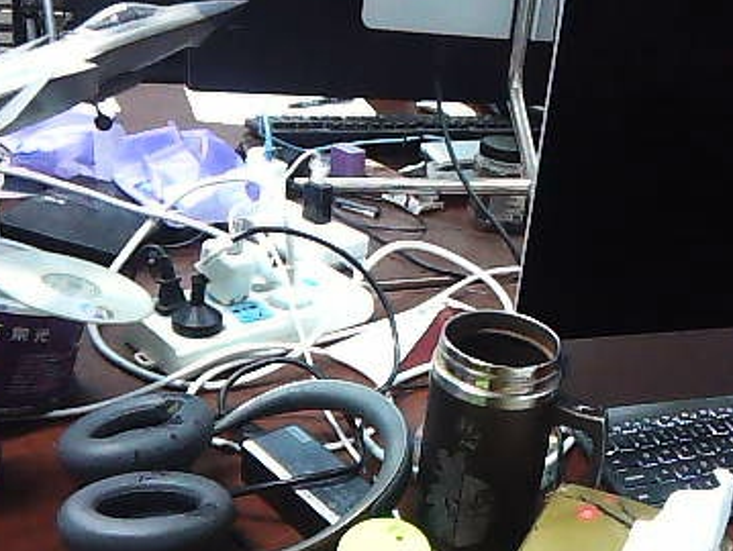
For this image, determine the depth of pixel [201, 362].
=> It's roughly 30.1 inches from the lens.
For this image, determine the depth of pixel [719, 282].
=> It's roughly 25.1 inches from the lens.
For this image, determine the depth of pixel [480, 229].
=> It's roughly 43.2 inches from the lens.
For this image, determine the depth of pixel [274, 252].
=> It's roughly 35.1 inches from the lens.
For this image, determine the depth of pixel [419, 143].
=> It's roughly 52.2 inches from the lens.
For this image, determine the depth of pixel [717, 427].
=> It's roughly 29.0 inches from the lens.
